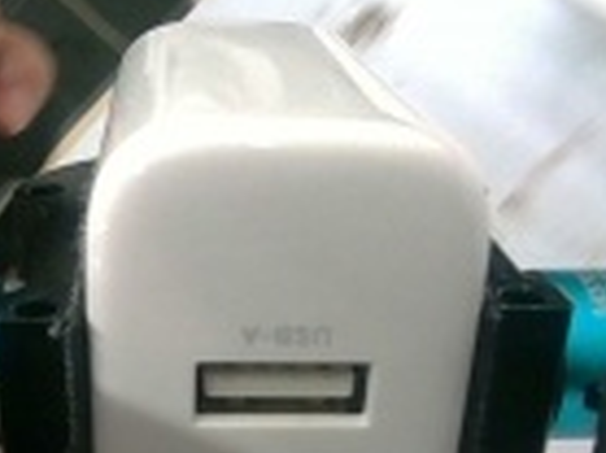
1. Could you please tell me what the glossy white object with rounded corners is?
It appears to be a USB charger.
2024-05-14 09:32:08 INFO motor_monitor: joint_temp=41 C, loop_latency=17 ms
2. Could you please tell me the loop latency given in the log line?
17 ms
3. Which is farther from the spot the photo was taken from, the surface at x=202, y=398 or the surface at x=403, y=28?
the surface at x=403, y=28
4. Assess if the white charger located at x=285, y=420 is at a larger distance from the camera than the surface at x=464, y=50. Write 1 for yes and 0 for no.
0
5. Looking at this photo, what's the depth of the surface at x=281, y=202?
3.1 inches
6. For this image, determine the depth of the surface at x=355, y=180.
3.1 inches
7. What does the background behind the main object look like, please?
A bright whitish surface, with a dark area at the upper left
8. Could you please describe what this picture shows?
A white USB charger with rounded corners is held between black gripper parts, with a bright, pale surface behind it.
